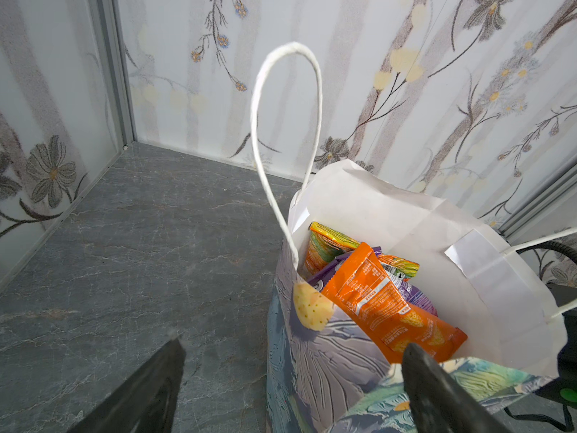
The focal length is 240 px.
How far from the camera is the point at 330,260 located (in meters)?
0.303

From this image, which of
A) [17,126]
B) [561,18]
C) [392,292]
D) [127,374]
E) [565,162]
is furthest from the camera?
[565,162]

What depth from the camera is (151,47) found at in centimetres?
48.5

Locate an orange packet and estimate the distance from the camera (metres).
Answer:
[381,303], 0.218 metres

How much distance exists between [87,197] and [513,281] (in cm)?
61.2

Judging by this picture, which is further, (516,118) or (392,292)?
(516,118)

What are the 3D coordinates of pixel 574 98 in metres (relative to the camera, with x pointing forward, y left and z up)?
(0.575, -0.703, 0.272)

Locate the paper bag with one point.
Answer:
(332,360)

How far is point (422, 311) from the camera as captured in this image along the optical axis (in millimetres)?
218

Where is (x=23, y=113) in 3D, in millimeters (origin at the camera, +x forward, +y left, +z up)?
(348, 373, 136)

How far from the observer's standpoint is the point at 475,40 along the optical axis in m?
0.499

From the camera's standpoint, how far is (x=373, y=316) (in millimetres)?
222

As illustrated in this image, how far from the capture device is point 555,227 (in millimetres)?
714

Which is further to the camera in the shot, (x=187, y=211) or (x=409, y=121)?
(x=409, y=121)

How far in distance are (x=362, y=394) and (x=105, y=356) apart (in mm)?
324

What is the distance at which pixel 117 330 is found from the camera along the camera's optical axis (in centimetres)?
31.8

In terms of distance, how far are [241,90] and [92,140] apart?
0.318 meters

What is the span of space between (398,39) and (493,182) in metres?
0.527

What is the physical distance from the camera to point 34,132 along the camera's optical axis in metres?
0.371
